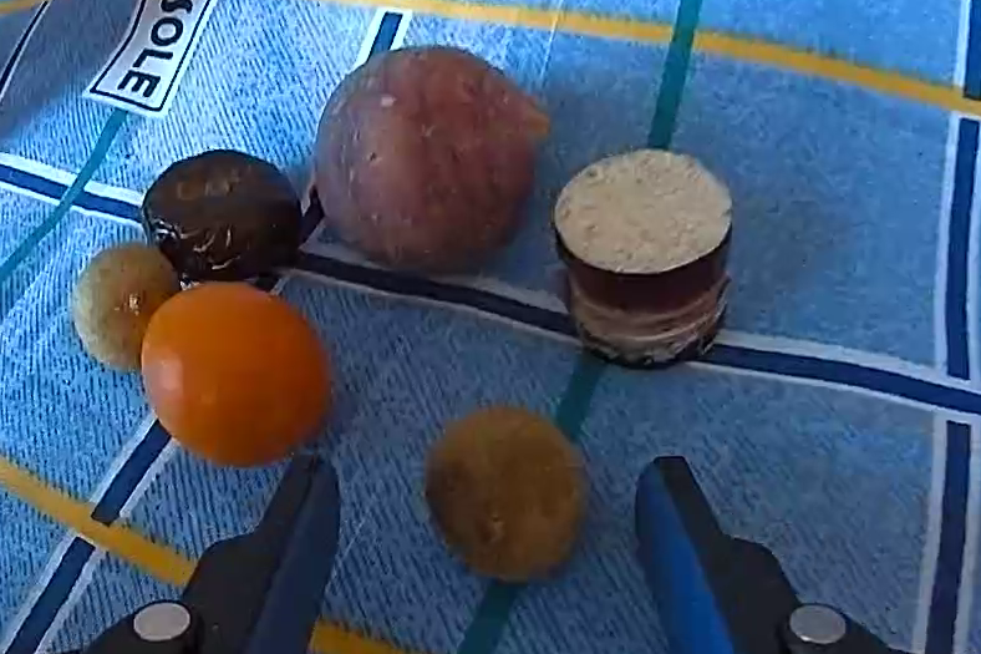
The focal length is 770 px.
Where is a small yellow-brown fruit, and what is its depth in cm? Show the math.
Location: (504, 477)
Opposite edges: (506, 406), (506, 581)
Size in the image = 581 − 406 = 175 px
Real size ≈ 2.9 cm
Depth = focal length × real size ÷ size in the image = 770 × 2.9 ÷ 175 = 12.8 cm
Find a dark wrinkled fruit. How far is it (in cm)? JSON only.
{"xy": [220, 213], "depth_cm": 16.5}
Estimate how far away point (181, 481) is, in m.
0.143
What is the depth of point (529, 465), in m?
0.117
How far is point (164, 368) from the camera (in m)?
0.131
